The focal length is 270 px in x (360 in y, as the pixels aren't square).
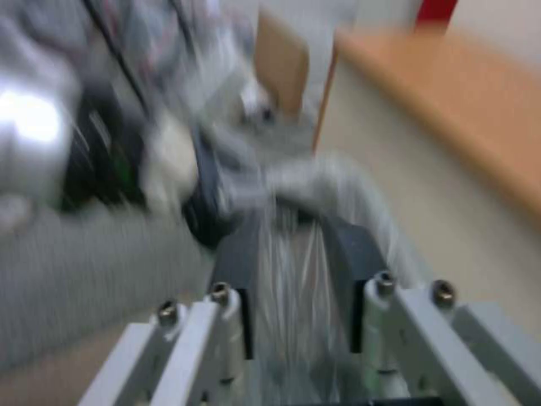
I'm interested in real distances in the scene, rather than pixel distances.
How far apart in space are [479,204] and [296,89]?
0.864m

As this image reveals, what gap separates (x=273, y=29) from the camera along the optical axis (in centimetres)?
109.4

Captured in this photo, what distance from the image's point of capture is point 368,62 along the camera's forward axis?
35.8 cm

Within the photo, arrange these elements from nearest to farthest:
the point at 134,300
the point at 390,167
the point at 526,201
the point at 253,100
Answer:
1. the point at 526,201
2. the point at 390,167
3. the point at 134,300
4. the point at 253,100

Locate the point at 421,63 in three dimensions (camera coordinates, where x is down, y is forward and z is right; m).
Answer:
(-0.146, 0.377, 0.206)

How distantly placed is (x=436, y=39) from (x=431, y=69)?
0.407ft

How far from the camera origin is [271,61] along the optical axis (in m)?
1.139

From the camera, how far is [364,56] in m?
0.363

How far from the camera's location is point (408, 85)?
1.067 ft

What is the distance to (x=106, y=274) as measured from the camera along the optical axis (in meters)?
0.593

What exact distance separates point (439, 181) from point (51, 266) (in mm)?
727

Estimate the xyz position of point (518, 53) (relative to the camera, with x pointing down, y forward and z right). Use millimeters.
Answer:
(-211, 507, 458)

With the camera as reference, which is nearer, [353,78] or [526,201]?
[526,201]

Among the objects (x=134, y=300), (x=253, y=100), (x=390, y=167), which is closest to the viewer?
(x=390, y=167)

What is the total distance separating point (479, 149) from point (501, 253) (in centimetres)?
8.6

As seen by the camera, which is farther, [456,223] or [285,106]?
[285,106]

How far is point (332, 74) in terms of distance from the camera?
1.407ft

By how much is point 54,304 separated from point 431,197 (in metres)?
0.676

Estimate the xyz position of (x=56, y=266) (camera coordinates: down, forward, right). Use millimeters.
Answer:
(99, 585, -461)

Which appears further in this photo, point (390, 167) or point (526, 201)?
point (390, 167)

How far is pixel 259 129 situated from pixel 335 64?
0.635m

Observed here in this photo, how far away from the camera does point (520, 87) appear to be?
38.7 centimetres

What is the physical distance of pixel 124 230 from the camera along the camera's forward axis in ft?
2.195
